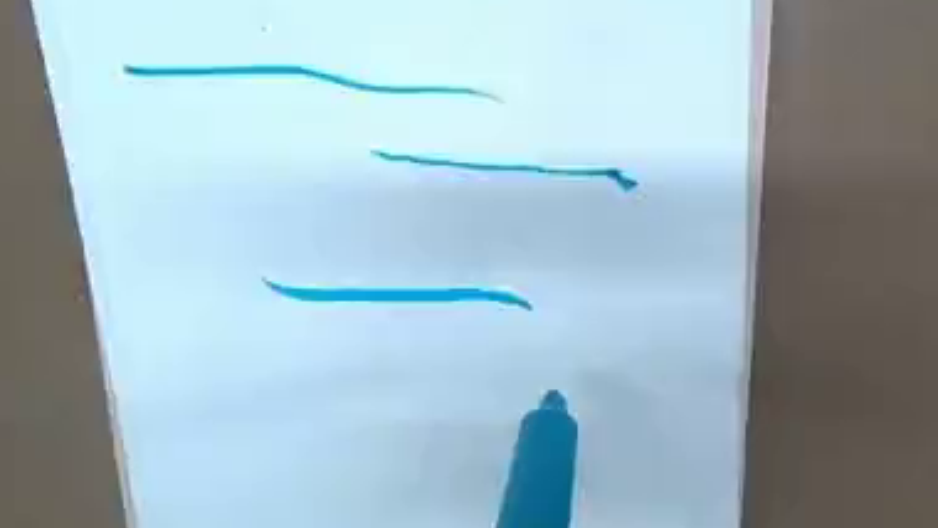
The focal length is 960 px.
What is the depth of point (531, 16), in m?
0.289
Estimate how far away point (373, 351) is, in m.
0.324
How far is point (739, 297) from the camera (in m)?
0.317
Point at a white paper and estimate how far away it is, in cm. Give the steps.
Pixel: (290, 430)
Edge pixels: (62, 136), (749, 136)
Span in the image = 749 − 62 = 687 px
Physical span ≈ 21.8 cm
Depth = focal length × physical span ÷ span in the image = 960 × 21.8 ÷ 687 = 30.5 cm
